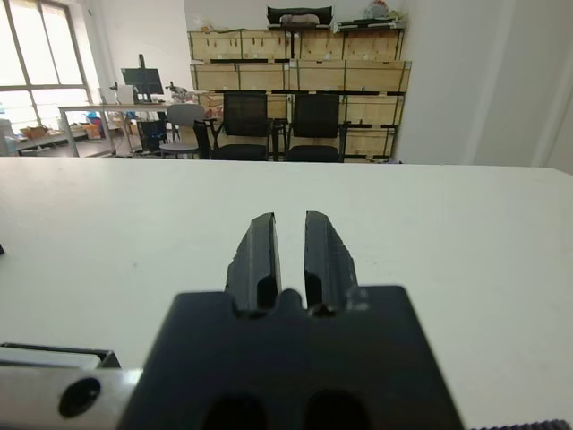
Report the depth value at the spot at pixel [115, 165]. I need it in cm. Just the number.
58.7
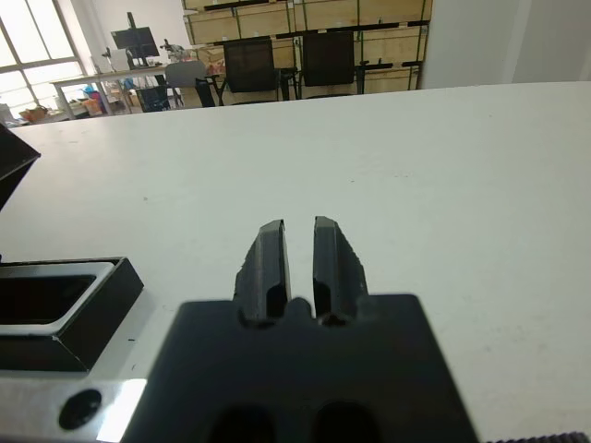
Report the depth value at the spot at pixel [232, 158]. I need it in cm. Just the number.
31.2
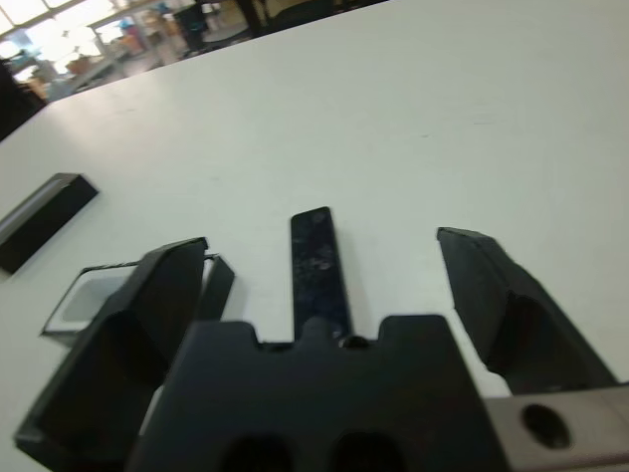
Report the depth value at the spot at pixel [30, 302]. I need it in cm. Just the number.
22.5
